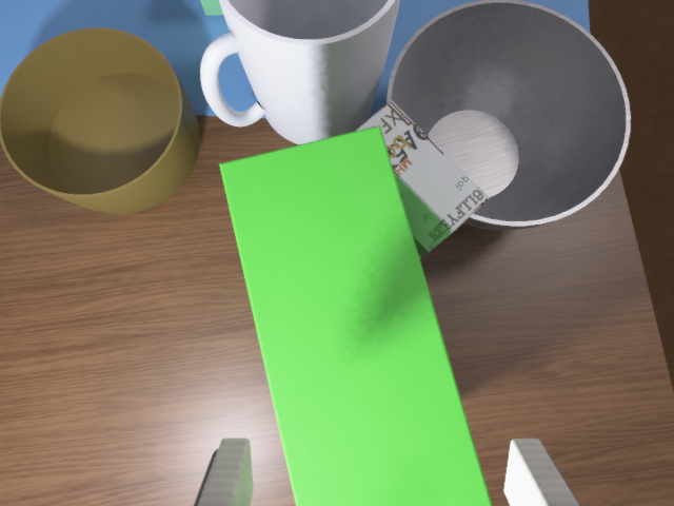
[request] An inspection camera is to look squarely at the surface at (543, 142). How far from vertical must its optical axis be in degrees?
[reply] 51
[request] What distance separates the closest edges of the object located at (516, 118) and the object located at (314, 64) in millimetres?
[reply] 7
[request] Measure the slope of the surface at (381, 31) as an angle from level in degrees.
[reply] 89
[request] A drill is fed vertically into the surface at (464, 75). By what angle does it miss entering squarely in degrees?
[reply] 54
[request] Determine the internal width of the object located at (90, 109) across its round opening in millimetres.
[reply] 116
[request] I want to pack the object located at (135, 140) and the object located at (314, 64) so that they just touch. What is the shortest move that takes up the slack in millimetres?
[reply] 24
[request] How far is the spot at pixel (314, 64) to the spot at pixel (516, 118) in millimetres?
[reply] 182
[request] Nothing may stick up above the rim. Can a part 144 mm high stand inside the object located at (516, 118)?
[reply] No.
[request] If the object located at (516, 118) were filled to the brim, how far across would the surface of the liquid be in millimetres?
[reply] 141
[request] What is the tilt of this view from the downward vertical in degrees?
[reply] 10
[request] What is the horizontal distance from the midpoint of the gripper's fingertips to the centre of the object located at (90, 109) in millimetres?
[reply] 244
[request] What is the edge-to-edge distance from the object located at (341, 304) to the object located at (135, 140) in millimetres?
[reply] 87
